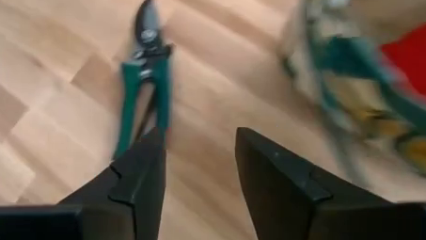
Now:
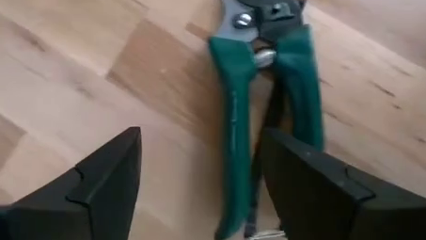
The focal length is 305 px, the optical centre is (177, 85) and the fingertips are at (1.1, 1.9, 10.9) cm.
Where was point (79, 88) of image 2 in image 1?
[57, 87]
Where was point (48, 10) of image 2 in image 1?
[46, 47]
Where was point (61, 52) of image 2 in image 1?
[50, 68]
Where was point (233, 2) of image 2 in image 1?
[137, 45]
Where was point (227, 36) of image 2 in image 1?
[130, 62]
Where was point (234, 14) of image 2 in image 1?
[135, 52]
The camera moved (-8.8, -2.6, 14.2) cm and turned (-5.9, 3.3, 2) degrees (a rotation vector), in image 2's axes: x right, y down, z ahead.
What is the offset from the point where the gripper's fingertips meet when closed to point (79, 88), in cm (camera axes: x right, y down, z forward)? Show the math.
Match in image 1: (57, 87)
Lens distortion: small
Without the rotation = (57, 87) rotated by (5.9, -3.3, -2) degrees = (35, 60)
Parallax in x = 35 − 79 = -44 px
Pixels from centre = 35 − 177 = -142 px
Depth = (focal length × move right − pixels from centre × move ahead) ÷ parallax = (305 × (-8.8) − (-142) × 14.2) ÷ (-44) = (-2684 − (-2016.4)) ÷ (-44) = -667.6 ÷ (-44) = 15.2 cm
Right of the camera = (x − centre x) × depth ÷ focal length = (79 − 177) × 15.2 ÷ 305 = -4.9 cm
Down from the camera = (y − centre y) × depth ÷ focal length = (88 − 85) × 15.2 ÷ 305 = 0.1 cm
Offset = (right, down, depth) − fingertips = (-4.9, 0.1, 15.2) − (1.1, 1.9, 10.9) = (-6.0, -1.8, 4.3) cm
Would closing now pinch that exact spot? no
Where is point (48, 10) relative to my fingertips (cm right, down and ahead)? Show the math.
Match in image 1: (46, 47)
Lens distortion: small
Without the rotation = (46, 47) rotated by (5.9, -3.3, -2) degrees = (20, 18)
Parallax in x = 20 − 48 = -28 px
Pixels from centre = 20 − 177 = -157 px
Depth = (focal length × move right − pixels from centre × move ahead) ÷ parallax = (305 × (-8.8) − (-157) × 14.2) ÷ (-28) = (-2684 − (-2229.4)) ÷ (-28) = -454.6 ÷ (-28) = 16.2 cm
Right of the camera = (x − centre x) × depth ÷ focal length = (48 − 177) × 16.2 ÷ 305 = -6.9 cm
Down from the camera = (y − centre y) × depth ÷ focal length = (10 − 85) × 16.2 ÷ 305 = -4.0 cm
Offset = (right, down, depth) − fingertips = (-6.9, -4.0, 16.2) − (1.1, 1.9, 10.9) = (-8.0, -5.9, 5.3) cm
Would closing now pinch that exact spot? no
